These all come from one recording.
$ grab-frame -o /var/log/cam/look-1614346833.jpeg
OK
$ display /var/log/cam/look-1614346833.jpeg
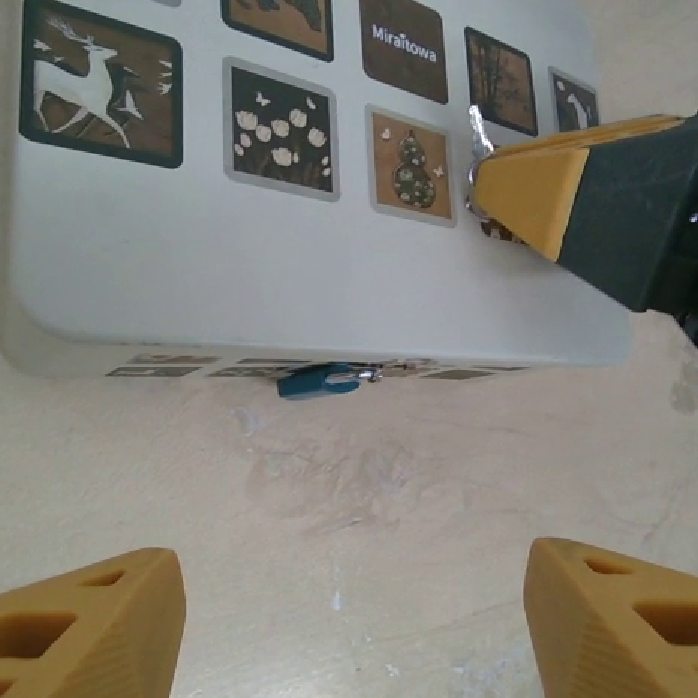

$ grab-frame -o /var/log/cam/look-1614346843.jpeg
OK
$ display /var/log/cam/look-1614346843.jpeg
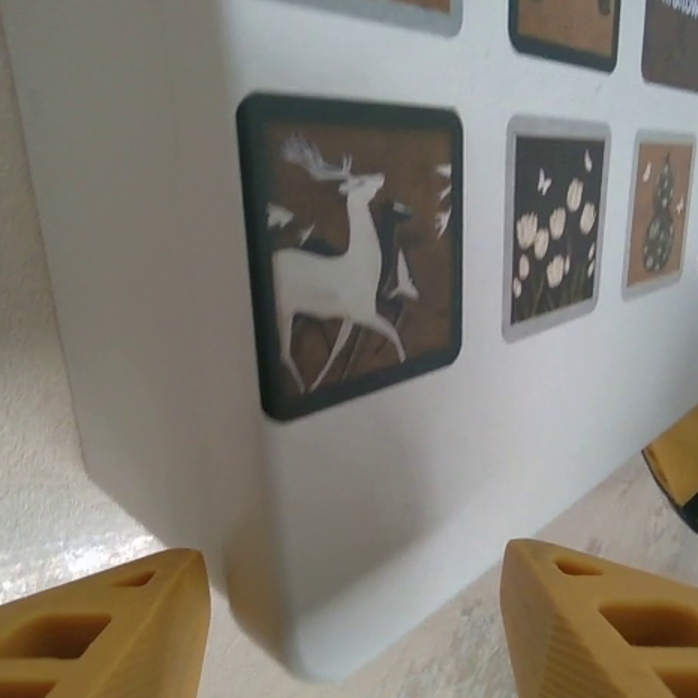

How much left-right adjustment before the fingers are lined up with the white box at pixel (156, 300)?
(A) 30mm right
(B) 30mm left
(B)

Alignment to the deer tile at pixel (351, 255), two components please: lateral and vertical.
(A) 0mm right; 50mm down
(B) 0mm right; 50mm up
(B)

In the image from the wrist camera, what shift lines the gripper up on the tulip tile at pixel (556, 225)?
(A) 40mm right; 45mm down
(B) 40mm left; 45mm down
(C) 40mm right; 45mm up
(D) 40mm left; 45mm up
(C)

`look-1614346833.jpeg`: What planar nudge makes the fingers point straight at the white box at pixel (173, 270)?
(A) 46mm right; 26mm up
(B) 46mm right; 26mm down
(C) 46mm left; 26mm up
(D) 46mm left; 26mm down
(C)

